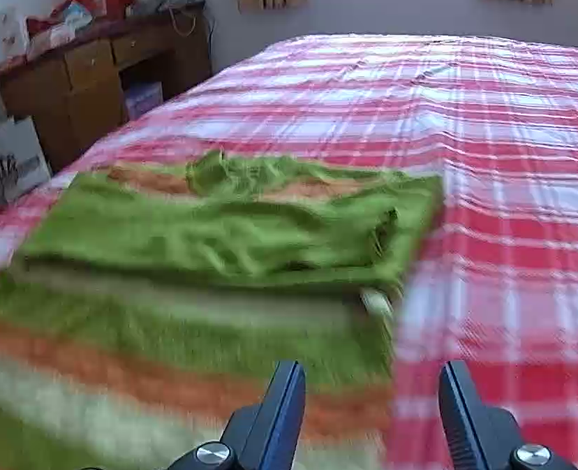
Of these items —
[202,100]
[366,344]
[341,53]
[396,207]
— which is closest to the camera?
[366,344]

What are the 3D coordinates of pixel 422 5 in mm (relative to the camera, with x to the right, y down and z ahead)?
(620, -1172, 1882)

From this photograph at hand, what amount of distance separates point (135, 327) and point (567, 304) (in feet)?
0.985

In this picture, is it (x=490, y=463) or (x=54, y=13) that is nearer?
(x=490, y=463)

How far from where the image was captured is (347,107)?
0.641m

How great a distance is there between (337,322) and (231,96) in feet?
2.044

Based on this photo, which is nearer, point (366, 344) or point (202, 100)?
point (366, 344)

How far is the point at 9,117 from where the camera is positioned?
173.9cm

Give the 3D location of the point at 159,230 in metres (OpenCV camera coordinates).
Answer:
(-0.117, -0.005, 0.379)

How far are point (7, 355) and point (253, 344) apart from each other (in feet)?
0.726

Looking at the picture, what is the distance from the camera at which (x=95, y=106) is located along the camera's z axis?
170.5 centimetres

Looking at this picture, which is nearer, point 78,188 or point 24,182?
point 78,188

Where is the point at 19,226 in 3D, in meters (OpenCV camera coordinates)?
(-0.351, -0.016, 0.479)

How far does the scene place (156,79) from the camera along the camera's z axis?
87.17 inches

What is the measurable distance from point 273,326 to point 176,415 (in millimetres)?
85

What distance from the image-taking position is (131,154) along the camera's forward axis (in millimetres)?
600

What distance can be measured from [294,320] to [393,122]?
37.6 centimetres

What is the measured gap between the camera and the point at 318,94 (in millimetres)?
728

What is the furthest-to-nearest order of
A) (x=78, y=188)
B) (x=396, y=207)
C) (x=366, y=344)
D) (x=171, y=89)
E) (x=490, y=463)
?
(x=171, y=89) → (x=78, y=188) → (x=396, y=207) → (x=366, y=344) → (x=490, y=463)

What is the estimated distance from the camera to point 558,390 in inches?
7.49

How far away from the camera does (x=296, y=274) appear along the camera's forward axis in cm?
29.7

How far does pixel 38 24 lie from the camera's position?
1727 mm

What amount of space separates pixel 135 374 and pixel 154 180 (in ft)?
0.927
